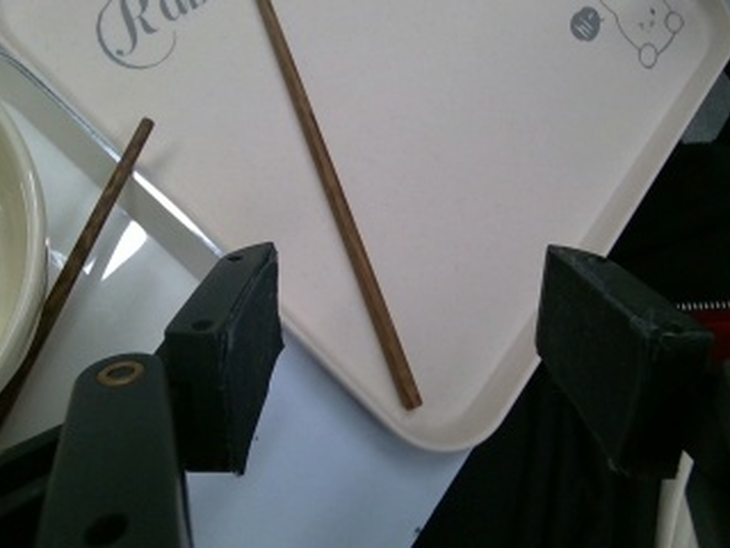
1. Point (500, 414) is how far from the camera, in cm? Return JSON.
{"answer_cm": 20.0}
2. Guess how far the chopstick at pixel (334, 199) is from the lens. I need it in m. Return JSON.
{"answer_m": 0.206}
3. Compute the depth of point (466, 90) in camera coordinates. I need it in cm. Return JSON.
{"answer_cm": 25.3}
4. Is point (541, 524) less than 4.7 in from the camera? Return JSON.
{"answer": false}
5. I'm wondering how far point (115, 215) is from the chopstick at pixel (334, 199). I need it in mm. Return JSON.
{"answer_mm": 83}
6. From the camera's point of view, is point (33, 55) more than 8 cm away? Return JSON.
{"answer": true}
